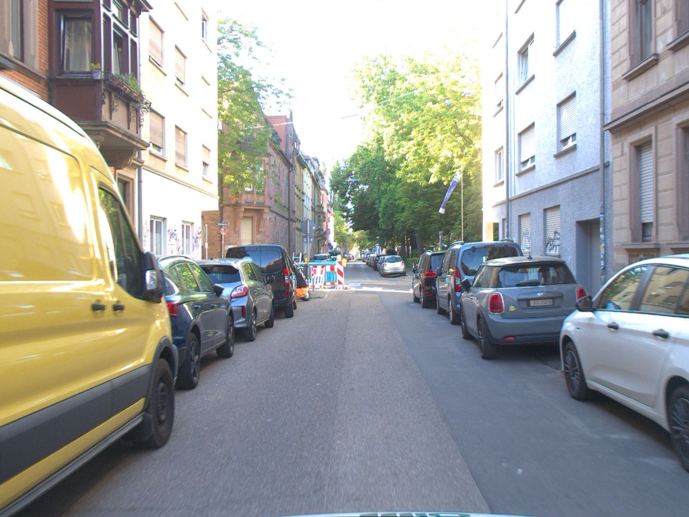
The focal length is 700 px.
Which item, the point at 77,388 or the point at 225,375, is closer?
the point at 77,388

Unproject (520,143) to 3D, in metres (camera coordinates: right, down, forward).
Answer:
(6.26, -3.90, 24.44)

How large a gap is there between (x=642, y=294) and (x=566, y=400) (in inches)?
66.6

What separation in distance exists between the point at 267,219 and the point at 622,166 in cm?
3639

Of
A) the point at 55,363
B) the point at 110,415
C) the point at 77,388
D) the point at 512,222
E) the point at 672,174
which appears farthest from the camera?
the point at 512,222

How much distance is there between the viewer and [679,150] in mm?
12066

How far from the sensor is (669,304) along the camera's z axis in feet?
17.9

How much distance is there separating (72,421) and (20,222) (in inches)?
43.8

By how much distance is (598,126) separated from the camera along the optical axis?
1629 centimetres

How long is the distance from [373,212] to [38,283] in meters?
75.2

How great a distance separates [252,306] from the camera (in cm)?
1262

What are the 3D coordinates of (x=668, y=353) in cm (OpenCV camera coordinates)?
(249, 69, 525)

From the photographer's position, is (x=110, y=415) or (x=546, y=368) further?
(x=546, y=368)

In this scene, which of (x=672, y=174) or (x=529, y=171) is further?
(x=529, y=171)

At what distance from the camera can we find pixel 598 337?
6.73 meters

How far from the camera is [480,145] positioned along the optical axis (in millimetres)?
33695

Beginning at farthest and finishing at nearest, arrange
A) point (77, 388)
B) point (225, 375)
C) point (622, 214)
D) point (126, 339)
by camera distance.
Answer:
point (622, 214), point (225, 375), point (126, 339), point (77, 388)

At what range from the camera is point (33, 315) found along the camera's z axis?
349 cm

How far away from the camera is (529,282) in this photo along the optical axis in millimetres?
10118

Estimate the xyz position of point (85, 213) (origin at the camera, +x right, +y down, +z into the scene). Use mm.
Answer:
(-1596, -268, 4378)

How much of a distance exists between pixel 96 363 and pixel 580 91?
52.5ft

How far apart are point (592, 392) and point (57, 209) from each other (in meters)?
5.62

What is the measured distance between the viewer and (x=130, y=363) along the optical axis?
4.99 meters
